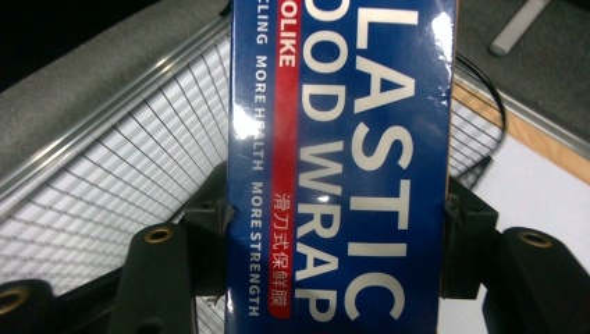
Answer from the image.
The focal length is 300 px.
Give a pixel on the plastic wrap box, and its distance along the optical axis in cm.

[344, 167], 6.3 centimeters

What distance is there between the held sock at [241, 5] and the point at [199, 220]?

not in this picture

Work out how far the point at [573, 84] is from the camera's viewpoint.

~114.6 centimeters

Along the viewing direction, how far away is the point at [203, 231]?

~6.3 centimeters

